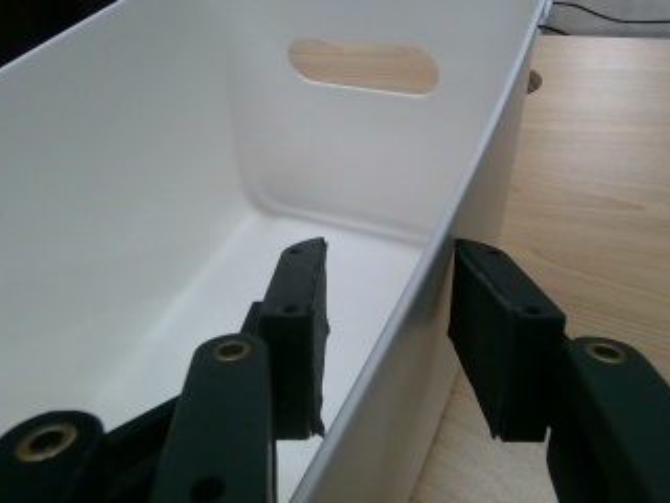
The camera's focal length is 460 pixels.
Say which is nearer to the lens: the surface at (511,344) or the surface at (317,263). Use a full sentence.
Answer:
Weighing the surface at (511,344) against the surface at (317,263) for camera distance, the nearer is the surface at (511,344).
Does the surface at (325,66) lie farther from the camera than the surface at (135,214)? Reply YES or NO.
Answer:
YES
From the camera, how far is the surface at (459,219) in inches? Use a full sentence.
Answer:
Looking through the camera, the surface at (459,219) is about 3.8 inches away.
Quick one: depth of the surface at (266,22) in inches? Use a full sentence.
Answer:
The distance between the lens and the surface at (266,22) is 9.3 inches.
